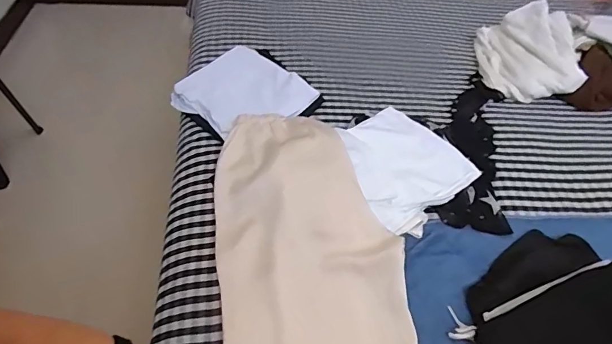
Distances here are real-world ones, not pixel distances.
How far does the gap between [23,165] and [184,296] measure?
4.222ft

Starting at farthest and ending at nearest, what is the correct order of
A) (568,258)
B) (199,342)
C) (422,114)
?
(422,114) > (568,258) > (199,342)

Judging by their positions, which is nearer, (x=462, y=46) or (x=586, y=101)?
(x=586, y=101)

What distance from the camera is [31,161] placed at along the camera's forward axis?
1612mm

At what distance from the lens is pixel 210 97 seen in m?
0.959

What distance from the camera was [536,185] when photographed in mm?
917

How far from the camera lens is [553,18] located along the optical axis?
1181 millimetres

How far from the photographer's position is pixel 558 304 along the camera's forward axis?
0.672 metres

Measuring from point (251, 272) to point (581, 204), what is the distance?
0.699 metres

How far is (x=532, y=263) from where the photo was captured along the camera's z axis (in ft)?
2.391

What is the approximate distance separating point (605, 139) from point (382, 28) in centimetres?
70.1

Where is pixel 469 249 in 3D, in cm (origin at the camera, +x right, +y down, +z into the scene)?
(30.4, 14.2, 79.4)

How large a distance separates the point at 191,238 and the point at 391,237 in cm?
34.9

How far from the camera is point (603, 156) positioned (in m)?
1.032

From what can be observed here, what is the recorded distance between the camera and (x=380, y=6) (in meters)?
1.463

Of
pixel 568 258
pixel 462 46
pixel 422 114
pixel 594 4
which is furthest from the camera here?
pixel 594 4

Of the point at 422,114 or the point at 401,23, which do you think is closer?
the point at 422,114

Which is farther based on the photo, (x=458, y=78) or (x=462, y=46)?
(x=462, y=46)

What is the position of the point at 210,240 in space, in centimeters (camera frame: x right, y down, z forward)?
(-16.9, 12.1, 75.1)

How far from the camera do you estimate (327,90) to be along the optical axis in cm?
107.6

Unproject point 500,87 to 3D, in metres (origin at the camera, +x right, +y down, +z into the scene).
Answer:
(0.502, -0.219, 1.102)

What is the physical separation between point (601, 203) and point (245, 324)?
77.3 centimetres

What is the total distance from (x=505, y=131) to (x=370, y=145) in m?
0.362
